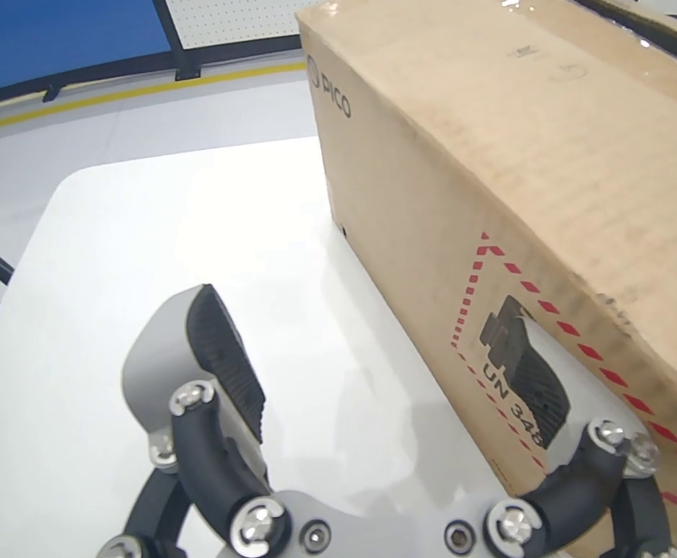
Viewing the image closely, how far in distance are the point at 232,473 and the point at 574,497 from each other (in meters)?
0.067

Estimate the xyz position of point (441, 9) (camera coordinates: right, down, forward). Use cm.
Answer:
(4.6, -12.4, 15.3)

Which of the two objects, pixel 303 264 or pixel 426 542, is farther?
pixel 303 264

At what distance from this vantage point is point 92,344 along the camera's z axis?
279 millimetres

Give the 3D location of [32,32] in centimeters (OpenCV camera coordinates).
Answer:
(-144.7, -116.2, 171.7)

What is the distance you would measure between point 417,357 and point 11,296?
35.0 cm

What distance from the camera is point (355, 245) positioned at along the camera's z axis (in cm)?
28.2

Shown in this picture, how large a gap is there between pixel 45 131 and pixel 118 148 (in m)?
0.462

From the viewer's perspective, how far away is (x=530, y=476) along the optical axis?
146mm

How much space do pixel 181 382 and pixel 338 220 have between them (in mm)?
233

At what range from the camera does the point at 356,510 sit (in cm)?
19.1

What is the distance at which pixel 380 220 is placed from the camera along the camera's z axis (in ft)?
0.661

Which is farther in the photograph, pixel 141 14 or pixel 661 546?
pixel 141 14

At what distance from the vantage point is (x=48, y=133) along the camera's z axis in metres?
1.728

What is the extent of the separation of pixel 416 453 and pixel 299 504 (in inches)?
6.55

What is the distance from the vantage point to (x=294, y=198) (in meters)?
0.359

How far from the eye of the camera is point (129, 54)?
1.893 metres

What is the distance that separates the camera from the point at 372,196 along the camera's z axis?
199 millimetres

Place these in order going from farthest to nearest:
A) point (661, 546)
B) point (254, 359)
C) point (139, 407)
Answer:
point (254, 359), point (139, 407), point (661, 546)

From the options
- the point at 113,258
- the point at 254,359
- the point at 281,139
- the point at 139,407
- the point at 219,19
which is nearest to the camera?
the point at 139,407

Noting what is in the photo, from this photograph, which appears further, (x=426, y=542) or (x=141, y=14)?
(x=141, y=14)

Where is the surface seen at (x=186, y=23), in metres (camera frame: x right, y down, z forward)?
(-0.782, -1.308, 1.861)

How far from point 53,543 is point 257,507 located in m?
0.235
